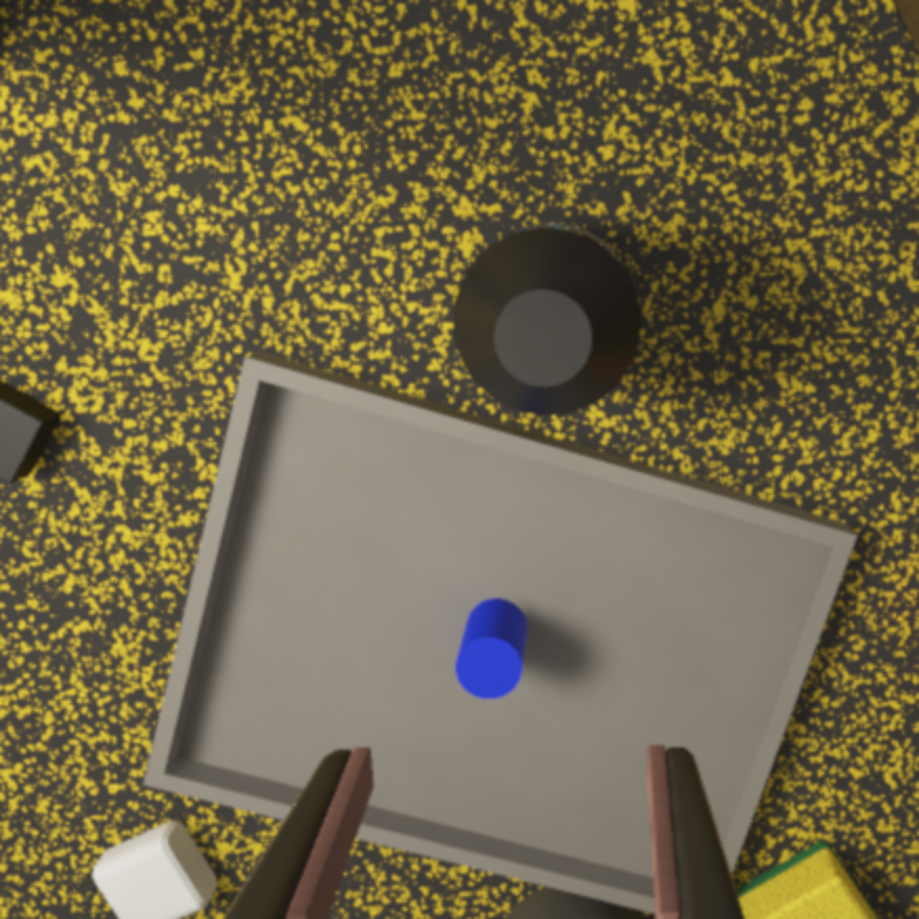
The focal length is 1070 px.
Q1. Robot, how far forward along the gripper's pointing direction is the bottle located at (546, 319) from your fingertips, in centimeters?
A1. 23.2 cm

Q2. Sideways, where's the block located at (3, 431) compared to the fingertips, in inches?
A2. 9.6 in left

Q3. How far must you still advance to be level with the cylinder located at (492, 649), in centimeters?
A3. 30.7 cm

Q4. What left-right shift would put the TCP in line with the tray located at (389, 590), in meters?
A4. 0.089 m left

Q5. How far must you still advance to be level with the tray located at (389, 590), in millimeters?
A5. 351 mm

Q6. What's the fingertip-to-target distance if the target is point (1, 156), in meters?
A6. 0.438 m

